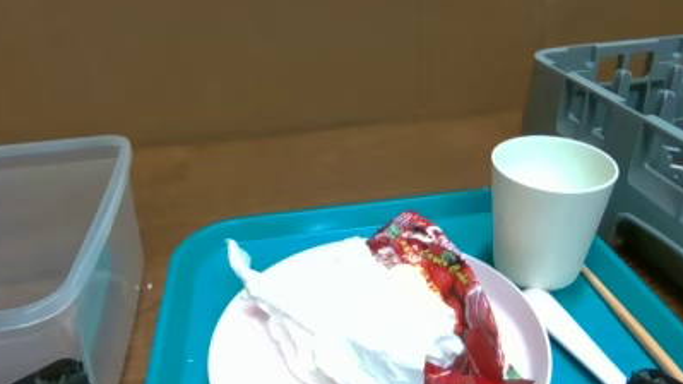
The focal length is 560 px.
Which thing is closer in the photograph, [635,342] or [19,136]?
[635,342]

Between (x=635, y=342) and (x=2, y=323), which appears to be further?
(x=635, y=342)

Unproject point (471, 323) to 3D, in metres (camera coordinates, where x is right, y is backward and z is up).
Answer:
(0.070, -0.295, -0.070)

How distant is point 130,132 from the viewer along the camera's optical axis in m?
0.583

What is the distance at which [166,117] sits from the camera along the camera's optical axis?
0.583m

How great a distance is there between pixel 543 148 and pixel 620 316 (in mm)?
116

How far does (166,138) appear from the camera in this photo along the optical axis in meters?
0.592

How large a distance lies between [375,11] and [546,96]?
0.196 meters

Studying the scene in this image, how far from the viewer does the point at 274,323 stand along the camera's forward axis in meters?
0.321

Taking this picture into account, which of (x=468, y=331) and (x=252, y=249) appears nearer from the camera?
(x=468, y=331)

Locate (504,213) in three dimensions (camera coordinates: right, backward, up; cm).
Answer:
(10.2, -34.5, -1.3)

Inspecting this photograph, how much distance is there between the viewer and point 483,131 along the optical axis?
59.9 centimetres

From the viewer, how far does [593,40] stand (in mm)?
620

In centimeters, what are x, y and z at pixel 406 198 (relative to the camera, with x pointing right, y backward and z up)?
(5.7, -48.5, -0.5)

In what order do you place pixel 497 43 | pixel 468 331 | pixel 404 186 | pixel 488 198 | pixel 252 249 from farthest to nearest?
1. pixel 497 43
2. pixel 404 186
3. pixel 488 198
4. pixel 252 249
5. pixel 468 331

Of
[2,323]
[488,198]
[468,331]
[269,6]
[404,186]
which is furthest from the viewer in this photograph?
[269,6]

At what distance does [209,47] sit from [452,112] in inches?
10.77

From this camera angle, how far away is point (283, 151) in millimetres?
575

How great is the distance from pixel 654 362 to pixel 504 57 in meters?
0.391

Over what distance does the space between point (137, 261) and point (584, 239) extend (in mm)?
296

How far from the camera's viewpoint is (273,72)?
0.578 m

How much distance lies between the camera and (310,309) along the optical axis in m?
0.303

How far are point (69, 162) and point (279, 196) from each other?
0.178 metres
